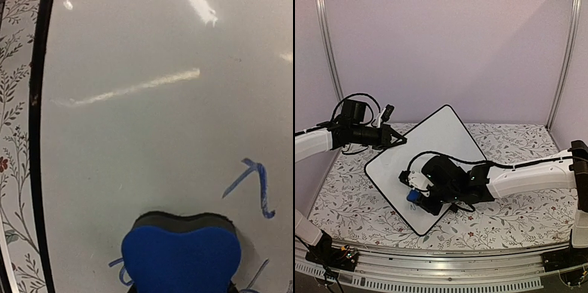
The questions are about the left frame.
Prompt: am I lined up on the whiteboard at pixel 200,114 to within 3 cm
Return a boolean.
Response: False

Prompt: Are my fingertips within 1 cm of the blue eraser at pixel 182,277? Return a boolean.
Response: False

